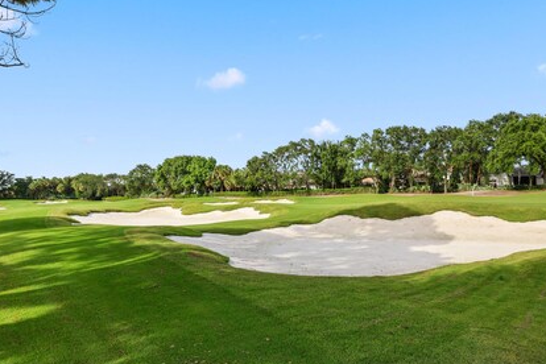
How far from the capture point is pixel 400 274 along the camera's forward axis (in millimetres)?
11782

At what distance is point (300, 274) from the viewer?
11781 mm

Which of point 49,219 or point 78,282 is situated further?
point 49,219

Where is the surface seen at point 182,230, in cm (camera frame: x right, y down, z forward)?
(-515, 279, 2221)

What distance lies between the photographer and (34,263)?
1212 cm

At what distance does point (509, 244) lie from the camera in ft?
60.6

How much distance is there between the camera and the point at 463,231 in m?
20.9

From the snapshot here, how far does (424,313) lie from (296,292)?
110 inches

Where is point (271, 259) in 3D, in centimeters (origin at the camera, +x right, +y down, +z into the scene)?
(-6, 310, 1531)

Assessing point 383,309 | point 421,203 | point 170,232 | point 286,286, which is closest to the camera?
point 383,309

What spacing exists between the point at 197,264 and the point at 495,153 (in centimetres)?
7248

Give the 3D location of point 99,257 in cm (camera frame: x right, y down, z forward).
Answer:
(-560, 248, 1263)

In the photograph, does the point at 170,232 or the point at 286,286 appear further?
the point at 170,232

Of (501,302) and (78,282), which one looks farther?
(78,282)

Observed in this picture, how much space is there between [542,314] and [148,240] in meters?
13.8

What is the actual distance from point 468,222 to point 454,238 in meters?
1.82

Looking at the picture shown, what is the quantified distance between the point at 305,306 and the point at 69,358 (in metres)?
3.96

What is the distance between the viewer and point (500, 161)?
66.7 m

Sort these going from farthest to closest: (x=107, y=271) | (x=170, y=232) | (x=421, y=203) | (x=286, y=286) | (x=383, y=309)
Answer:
(x=421, y=203) > (x=170, y=232) > (x=107, y=271) > (x=286, y=286) > (x=383, y=309)

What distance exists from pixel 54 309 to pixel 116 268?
11.2ft

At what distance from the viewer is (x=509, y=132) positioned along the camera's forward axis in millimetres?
68631

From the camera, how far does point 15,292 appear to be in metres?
9.05

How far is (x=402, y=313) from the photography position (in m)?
6.95
